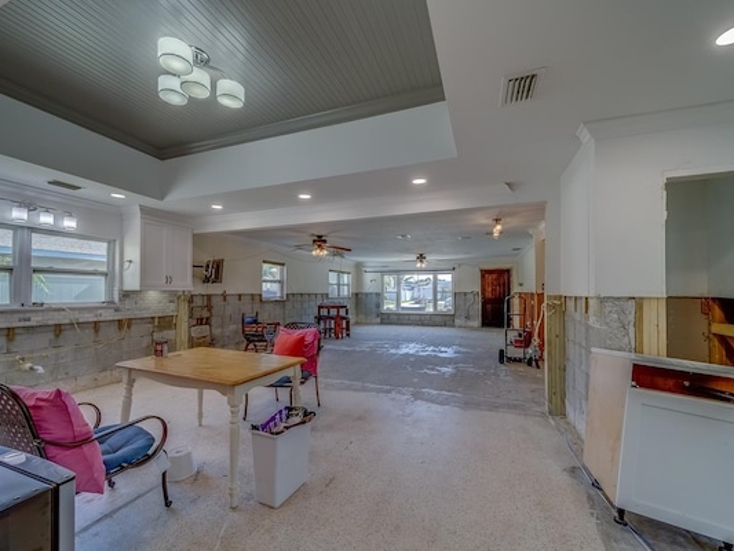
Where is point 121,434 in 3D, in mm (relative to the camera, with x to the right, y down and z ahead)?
(-1494, 969, 1989)

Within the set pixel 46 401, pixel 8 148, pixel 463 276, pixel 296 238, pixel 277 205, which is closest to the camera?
pixel 46 401

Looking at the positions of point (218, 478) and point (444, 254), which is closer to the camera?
point (218, 478)

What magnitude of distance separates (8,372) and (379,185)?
15.0 feet

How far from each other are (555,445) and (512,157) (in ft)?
8.17

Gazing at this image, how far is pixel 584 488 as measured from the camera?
223 centimetres

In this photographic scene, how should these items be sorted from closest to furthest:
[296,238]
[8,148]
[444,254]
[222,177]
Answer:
[8,148], [222,177], [296,238], [444,254]

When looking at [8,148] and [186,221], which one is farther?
[186,221]

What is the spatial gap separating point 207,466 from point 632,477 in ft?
8.82

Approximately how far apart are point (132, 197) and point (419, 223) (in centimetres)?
411

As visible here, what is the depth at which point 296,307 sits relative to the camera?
355 inches

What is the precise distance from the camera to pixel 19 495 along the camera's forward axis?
798 mm

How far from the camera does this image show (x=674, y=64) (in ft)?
6.15

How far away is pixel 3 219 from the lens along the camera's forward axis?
138 inches

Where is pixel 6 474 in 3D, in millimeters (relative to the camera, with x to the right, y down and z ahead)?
(-985, 543, 879)

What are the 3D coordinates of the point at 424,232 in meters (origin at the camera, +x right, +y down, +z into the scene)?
(1.10, -0.83, 6.57)

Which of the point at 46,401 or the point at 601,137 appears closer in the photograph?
the point at 46,401

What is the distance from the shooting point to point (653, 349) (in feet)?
7.82

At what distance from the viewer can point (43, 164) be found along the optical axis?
3.08m

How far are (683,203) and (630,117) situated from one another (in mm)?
1427

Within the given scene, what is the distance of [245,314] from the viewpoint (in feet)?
22.7

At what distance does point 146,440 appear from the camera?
1.92 meters

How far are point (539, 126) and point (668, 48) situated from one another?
0.80m
